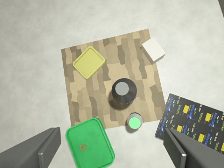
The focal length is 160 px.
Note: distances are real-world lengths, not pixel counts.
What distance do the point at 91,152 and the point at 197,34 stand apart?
0.537m

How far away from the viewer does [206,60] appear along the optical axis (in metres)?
0.513

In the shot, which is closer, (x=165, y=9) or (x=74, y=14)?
(x=165, y=9)

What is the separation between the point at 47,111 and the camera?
57.8 cm

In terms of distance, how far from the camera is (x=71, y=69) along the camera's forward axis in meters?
0.580

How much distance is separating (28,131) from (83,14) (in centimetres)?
48.8

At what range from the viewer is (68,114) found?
56.4 cm

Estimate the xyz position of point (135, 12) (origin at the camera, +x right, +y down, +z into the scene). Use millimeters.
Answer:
(88, -261, 570)

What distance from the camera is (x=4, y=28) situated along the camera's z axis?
0.651m

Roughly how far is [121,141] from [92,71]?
0.263 meters

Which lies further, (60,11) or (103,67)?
(60,11)

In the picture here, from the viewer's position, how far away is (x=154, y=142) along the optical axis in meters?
0.508

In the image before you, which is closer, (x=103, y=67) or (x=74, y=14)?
(x=103, y=67)

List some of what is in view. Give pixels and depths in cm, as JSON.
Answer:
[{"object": "nut", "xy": [81, 148], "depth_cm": 53.2}, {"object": "tray", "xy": [94, 142], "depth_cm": 53.2}, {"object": "block", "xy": [153, 50], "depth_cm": 48.9}, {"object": "book", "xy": [193, 121], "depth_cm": 47.9}, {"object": "bottle", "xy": [123, 90], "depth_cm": 34.6}]

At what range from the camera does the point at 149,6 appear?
22.24 inches

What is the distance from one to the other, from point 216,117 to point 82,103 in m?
0.432

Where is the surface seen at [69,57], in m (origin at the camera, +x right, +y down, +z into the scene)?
(-0.159, -0.101, 0.587)

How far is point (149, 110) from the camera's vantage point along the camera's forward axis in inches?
20.45
